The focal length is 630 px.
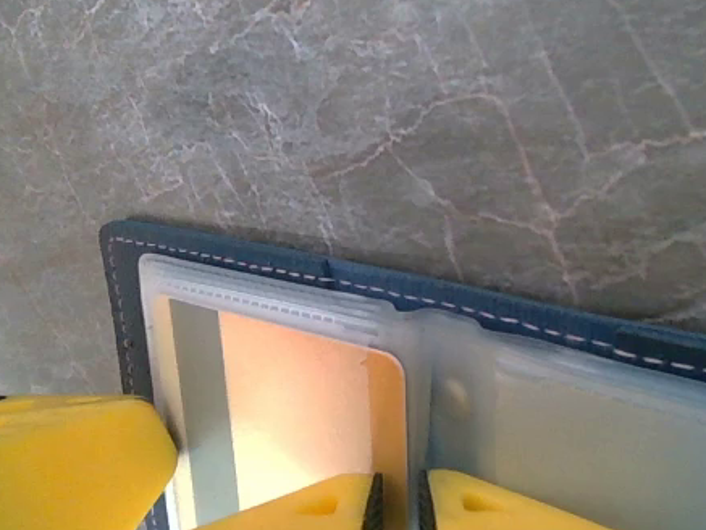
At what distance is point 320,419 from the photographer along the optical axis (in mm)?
98

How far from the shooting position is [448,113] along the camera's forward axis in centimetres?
7.9

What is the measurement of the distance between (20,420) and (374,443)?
0.199ft

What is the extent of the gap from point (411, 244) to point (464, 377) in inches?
0.78

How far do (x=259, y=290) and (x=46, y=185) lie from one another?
0.230 ft

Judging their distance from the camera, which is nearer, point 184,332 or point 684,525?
point 684,525

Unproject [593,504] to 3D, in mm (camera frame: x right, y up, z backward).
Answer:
(30, -30, -76)

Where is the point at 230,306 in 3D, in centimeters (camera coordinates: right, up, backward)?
(-2.0, -0.7, -10.6)

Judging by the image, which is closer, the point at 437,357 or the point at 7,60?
the point at 437,357

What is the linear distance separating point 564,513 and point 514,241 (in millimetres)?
33

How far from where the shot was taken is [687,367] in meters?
0.067

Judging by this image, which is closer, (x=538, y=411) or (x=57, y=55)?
(x=538, y=411)

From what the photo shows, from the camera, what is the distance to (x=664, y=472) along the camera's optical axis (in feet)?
0.228

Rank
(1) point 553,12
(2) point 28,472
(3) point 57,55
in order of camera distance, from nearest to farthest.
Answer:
1. (1) point 553,12
2. (2) point 28,472
3. (3) point 57,55

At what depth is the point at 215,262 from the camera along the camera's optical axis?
4.40 inches

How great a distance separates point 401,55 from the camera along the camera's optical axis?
0.080m

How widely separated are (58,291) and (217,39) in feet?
0.278

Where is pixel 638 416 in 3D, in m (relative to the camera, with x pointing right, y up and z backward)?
(0.033, -0.017, -0.070)

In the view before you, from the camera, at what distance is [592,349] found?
0.240 ft

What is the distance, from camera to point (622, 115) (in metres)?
0.066

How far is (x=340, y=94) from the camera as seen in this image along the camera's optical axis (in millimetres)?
88

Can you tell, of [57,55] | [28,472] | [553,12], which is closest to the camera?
[553,12]

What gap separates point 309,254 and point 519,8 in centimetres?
4.8
